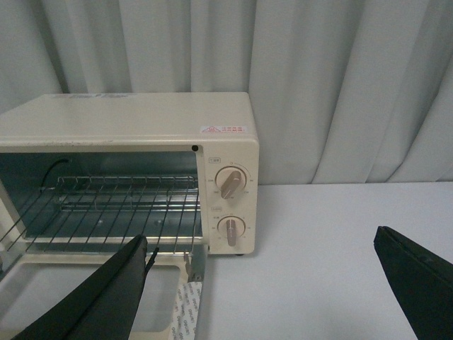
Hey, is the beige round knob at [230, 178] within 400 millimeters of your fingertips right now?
Yes.
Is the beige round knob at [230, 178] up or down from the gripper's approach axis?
Down.
